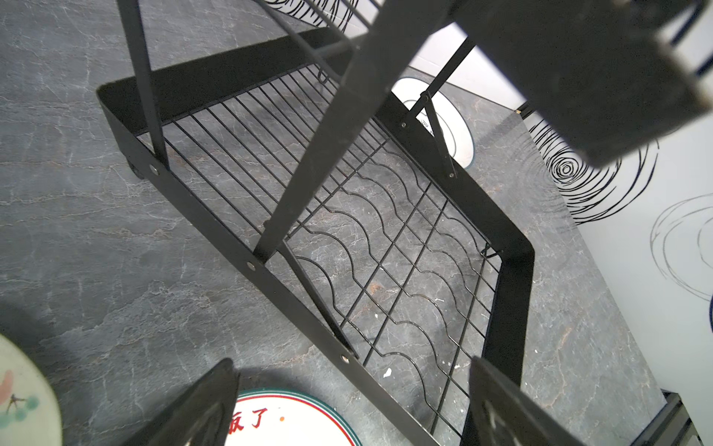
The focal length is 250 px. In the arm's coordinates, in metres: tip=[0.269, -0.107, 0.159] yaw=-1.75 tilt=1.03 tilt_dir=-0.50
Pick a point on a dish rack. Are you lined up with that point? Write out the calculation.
Dish rack: pixel (394, 267)
Going straight down, the gripper lands at: (274, 366)
Offset right in the picture: about 0.129 m
Offset up in the picture: about 0.100 m
Picture right, in the arm's axes = (cos(yaw), sin(yaw)) = (cos(-1.75), sin(-1.75)) = (-0.178, -0.984)
Picture up, in the arm's axes = (-sin(yaw), cos(yaw)) = (0.984, -0.178)
Move = offset right * picture right + offset up * picture up = 0.129 * (-0.178, -0.984) + 0.100 * (0.984, -0.178) = (0.075, -0.145) m
New position = tip + move = (0.269, -0.107) + (0.075, -0.145) = (0.344, -0.252) m
Distance to move = sqrt(0.075^2 + (-0.145)^2) = 0.163 m
Lined up (within 0.02 m)? 0.163 >= 0.02, so no
